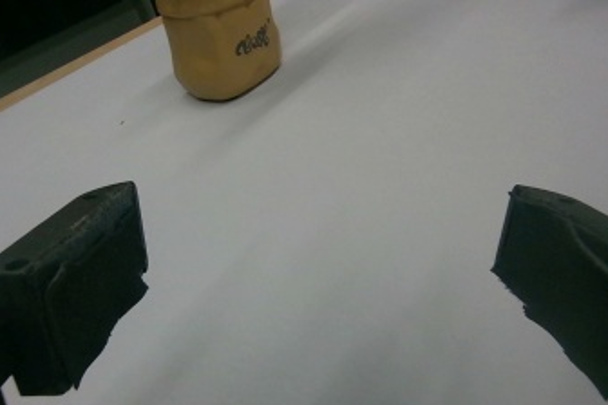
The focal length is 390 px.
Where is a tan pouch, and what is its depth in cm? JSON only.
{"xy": [221, 31], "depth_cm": 25.7}
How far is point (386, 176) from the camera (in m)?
0.205
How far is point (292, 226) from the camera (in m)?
0.191
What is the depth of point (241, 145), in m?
0.249
